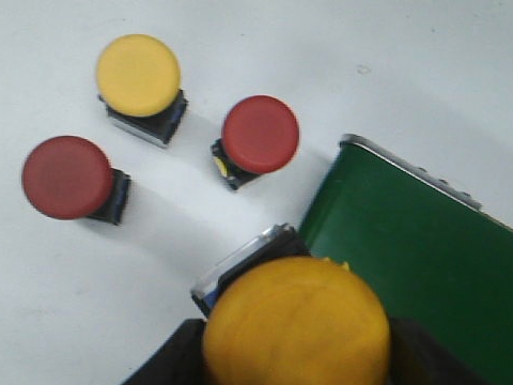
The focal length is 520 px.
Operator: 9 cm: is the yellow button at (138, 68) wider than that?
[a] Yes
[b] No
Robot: b
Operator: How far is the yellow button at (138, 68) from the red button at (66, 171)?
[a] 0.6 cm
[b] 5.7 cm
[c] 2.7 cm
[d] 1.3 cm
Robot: b
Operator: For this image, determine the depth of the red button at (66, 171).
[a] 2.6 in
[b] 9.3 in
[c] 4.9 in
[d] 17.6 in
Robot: b
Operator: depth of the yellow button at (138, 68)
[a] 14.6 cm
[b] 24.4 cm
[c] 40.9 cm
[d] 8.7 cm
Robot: b
